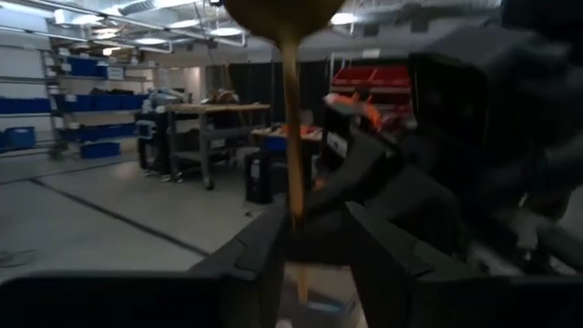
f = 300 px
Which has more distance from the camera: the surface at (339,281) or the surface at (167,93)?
the surface at (167,93)
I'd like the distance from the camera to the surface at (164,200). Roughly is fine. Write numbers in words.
three hundred twenty-four centimetres
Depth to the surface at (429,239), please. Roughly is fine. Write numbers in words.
thirteen centimetres
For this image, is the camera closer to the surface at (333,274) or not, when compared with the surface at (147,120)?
yes
